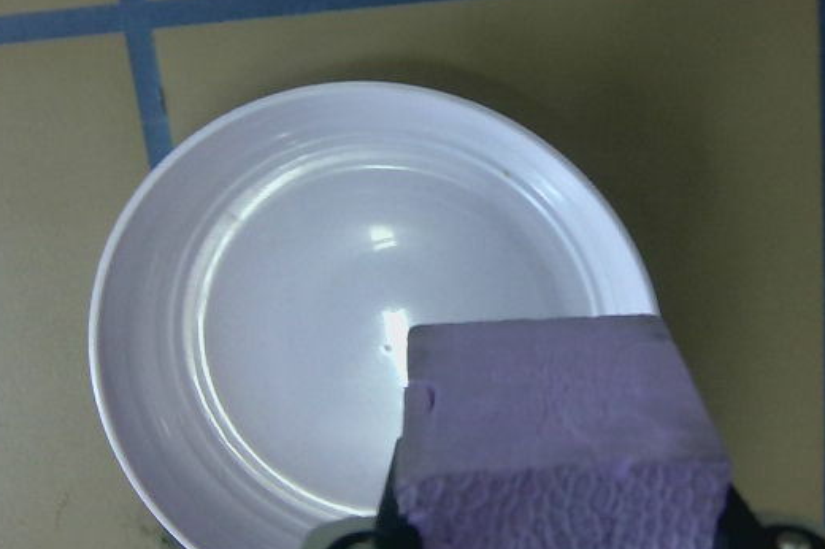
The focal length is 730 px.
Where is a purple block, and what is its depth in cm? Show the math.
Position in the image: (560, 465)
Endpoints: (397, 453), (724, 453)
Size in pixels = 724 − 397 = 327 px
Real size ≈ 5.3 cm
Distance = focal length × real size ÷ size in pixels = 730 × 5.3 ÷ 327 = 11.8 cm
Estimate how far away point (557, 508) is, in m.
0.117
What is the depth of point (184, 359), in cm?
27.1
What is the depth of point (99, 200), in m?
0.270
